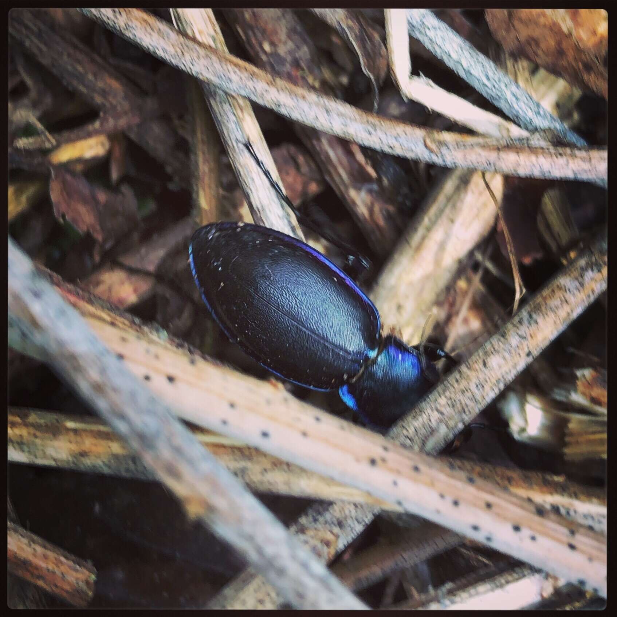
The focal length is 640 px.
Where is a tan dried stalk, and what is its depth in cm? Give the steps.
Location: (363, 458)
Endpoints: (18, 324), (601, 561)
Span in pixels = sqrt((601 - 18)^2 + (561 - 324)^2) = 629 px
True span: about 4.5 cm
Depth = focal length * true span / span in pixels = 640 * 4.5 / 629 = 4.6 cm
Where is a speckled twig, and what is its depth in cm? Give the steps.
Location: (342, 112)
Endpoints: (83, 12), (601, 183)
Span in pixels = sqrt((601 - 83)^2 + (183 - 12)^2) = 545 px
True span: about 4.4 cm
Depth = focal length * true span / span in pixels = 640 * 4.4 / 545 = 5.2 cm
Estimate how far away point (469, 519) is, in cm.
4.5
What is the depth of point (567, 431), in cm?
5.3
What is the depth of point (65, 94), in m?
0.054
